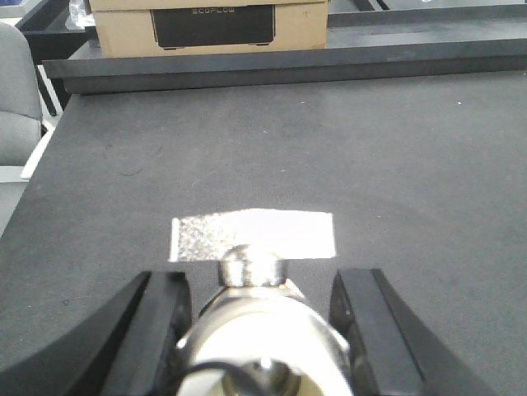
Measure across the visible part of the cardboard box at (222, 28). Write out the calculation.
Physical span ~ 45.2 cm
Edges: (96, 28), (325, 28)
Span in the image = 325 - 96 = 229 px
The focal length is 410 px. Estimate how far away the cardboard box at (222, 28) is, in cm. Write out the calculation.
Depth = focal length * physical span / span in the image = 410 * 45.2 / 229 = 80.9 cm
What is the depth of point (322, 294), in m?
0.491
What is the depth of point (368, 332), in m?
0.085
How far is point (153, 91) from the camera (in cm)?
89.3
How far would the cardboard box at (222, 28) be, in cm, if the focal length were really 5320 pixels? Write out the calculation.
Depth = focal length * physical span / span in the image = 5320 * 45.2 / 229 = 1050.1 cm
